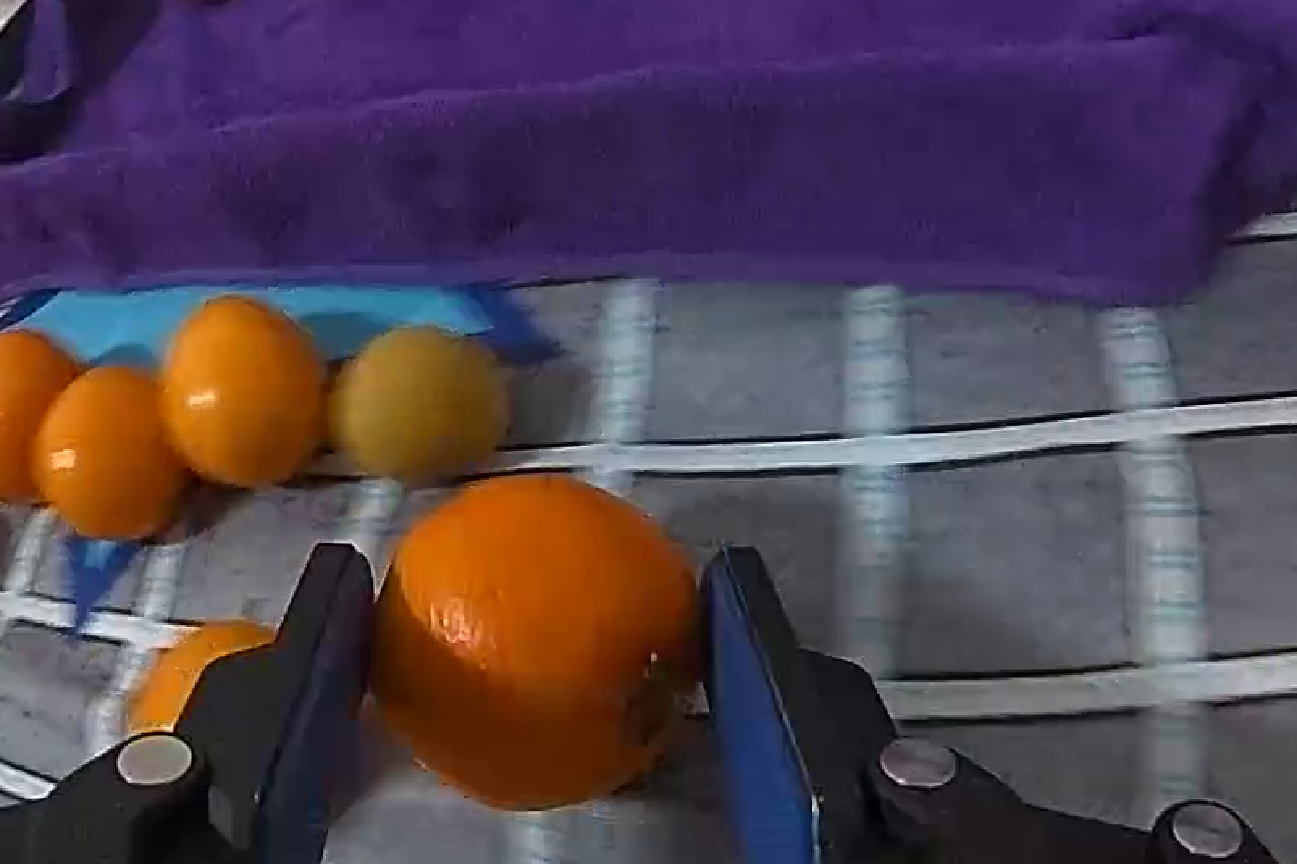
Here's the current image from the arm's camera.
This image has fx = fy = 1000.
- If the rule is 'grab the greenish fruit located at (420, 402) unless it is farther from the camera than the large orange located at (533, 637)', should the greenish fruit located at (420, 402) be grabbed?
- no
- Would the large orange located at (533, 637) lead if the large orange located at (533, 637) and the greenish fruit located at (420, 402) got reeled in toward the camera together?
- yes
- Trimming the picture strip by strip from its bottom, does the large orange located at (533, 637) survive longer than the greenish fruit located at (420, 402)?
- no
